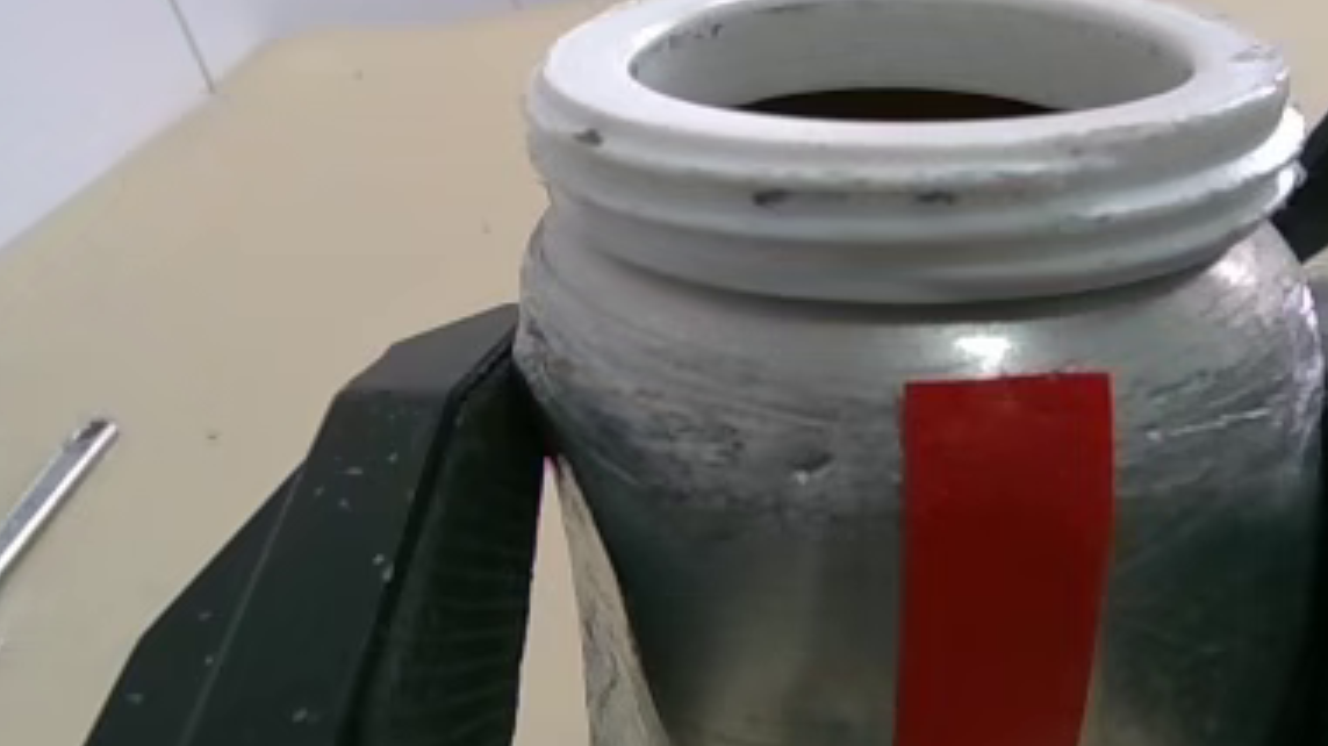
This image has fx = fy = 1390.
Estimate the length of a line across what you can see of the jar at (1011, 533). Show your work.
Real span ≈ 4.2 cm
Endpoints: (569, 533), (1312, 533)
Span in pixels = 1312 − 569 = 743 px
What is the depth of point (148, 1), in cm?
82.3
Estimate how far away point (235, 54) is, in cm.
88.1
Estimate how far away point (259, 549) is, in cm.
6.9
